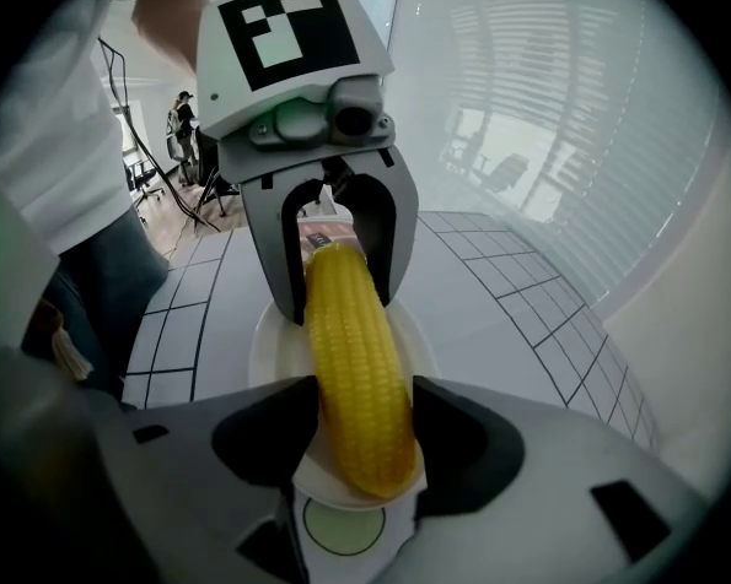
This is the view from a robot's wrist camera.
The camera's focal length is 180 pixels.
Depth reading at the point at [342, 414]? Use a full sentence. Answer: The camera depth at the point at [342, 414] is 7.6 cm.
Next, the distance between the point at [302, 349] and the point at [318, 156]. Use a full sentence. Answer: A string stretched from the point at [302, 349] to the point at [318, 156] would measure 12.3 cm.
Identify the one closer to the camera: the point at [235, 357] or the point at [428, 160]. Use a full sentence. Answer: Comparing the point at [235, 357] with the point at [428, 160], the nearer to the camera is the point at [235, 357].
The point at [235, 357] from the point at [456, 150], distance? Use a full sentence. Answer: The Euclidean distance from the point at [235, 357] to the point at [456, 150] measures 63.5 cm.
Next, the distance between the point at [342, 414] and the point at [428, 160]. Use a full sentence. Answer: As the crow flies, the point at [342, 414] to the point at [428, 160] is 69.3 cm.
